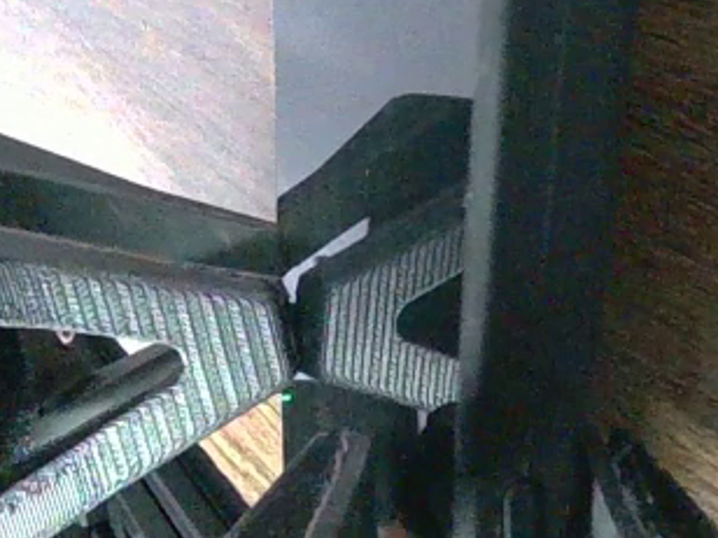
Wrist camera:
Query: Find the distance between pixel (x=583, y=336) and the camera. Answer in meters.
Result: 0.076 meters
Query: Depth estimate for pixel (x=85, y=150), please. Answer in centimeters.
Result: 29.6 centimeters
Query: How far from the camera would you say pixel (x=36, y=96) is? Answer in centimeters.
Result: 33.3 centimeters
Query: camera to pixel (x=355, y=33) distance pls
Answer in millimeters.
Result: 136 millimeters
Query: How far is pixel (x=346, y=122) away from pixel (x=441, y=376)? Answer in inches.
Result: 1.9 inches
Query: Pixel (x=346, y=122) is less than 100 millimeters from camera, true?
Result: Nope
